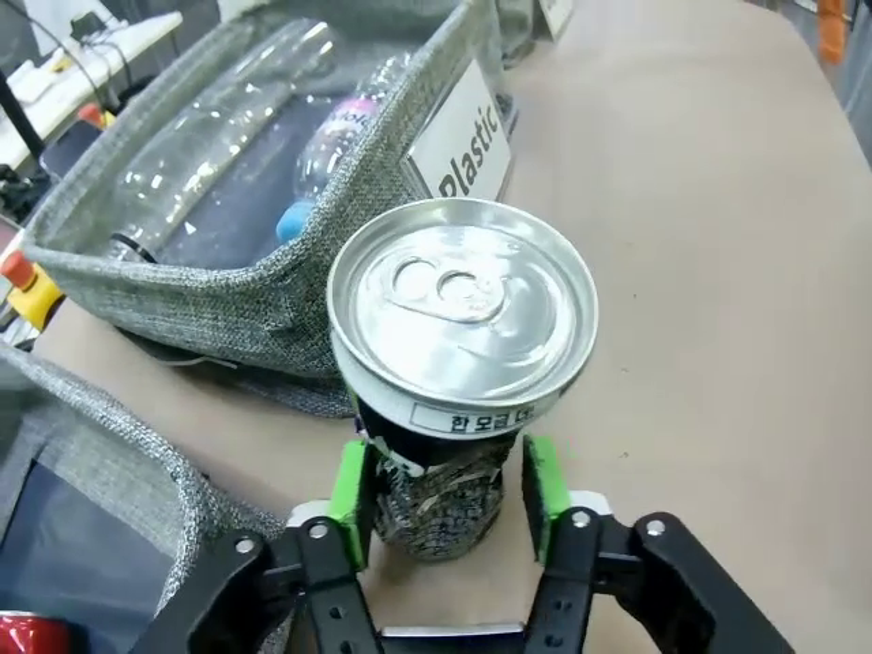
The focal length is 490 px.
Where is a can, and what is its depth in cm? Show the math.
Position in the image: (465, 309)
Endpoints: (331, 269), (549, 407)
Span in pixels = sqrt((549 - 331)**2 + (407 - 269)**2) = 258 px
Real span ~ 5.8 cm
Distance = focal length * real span / span in pixels = 490 * 5.8 / 258 = 11.0 cm
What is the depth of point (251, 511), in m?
0.197
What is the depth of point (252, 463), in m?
0.218
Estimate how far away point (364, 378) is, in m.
0.105
